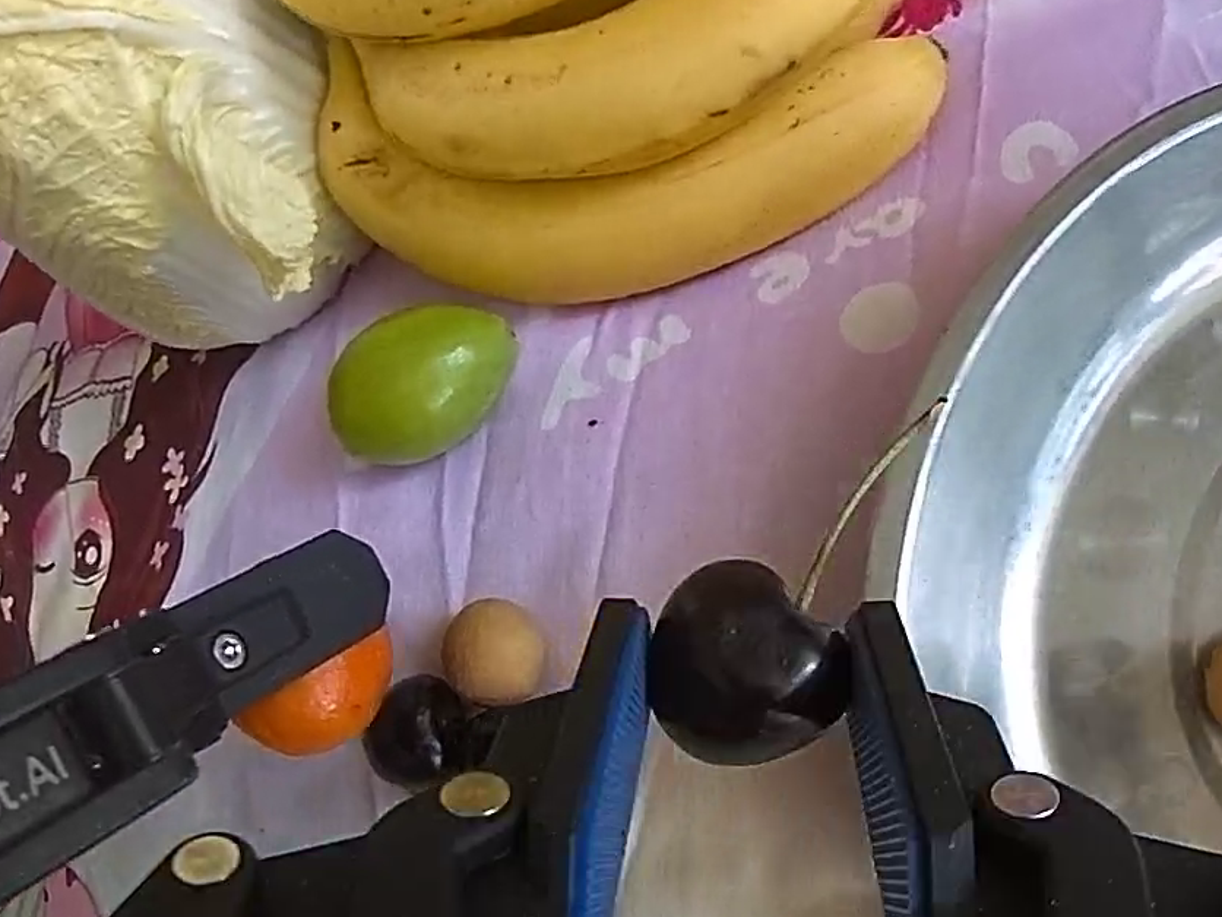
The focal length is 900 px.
Operator: With +z pointing forward from the camera, does the green fruit at (415, 383) have the lesser z coordinate compared with the dark cherry at (749, 674)?
Robot: no
Operator: After the green fruit at (415, 383) and the dark cherry at (749, 674) trade places, the dark cherry at (749, 674) ends up on which side of where it started in the image, left or right?
Robot: left
Operator: Suppose the green fruit at (415, 383) and the dark cherry at (749, 674) trade spots. Would the green fruit at (415, 383) then be the one farther right in the image?
Robot: yes
Operator: If this image were a map with north pointing down, which of the green fruit at (415, 383) or the dark cherry at (749, 674) would lie further north?
Robot: the dark cherry
